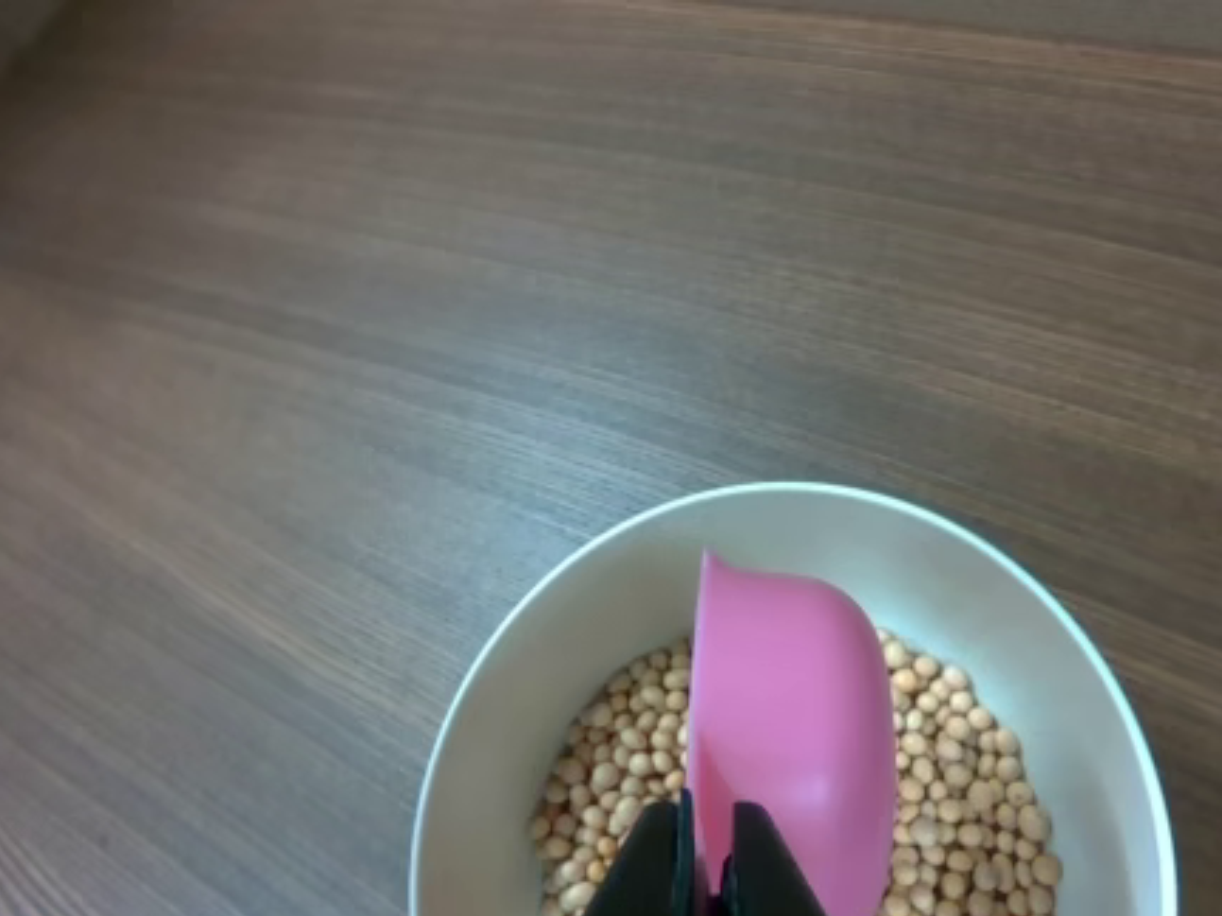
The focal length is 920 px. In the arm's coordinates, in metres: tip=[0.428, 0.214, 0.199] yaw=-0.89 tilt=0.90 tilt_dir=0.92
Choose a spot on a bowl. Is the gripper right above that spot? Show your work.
Bowl: at (934, 582)
Going straight down, the gripper lands at: (883, 901)
Offset right in the picture ≈ 0.021 m
Offset up in the picture ≈ 0.072 m
Picture right, in the arm's axes = (cos(yaw), sin(yaw)) = (cos(-0.89), sin(-0.89)) = (0.629, -0.777)
Picture up, in the arm's axes = (-sin(yaw), cos(yaw)) = (0.777, 0.629)
Move = offset right × picture right + offset up × picture up = 0.021 × (0.629, -0.777) + 0.072 × (0.777, 0.629) = (0.069, 0.029) m
New position = tip + move = (0.428, 0.214) + (0.069, 0.029) = (0.497, 0.243) m
Length of the move = √(0.069² + 0.029²) = 0.075 m
Lined up (within 0.02 m)? 0.075 ≥ 0.02, so no
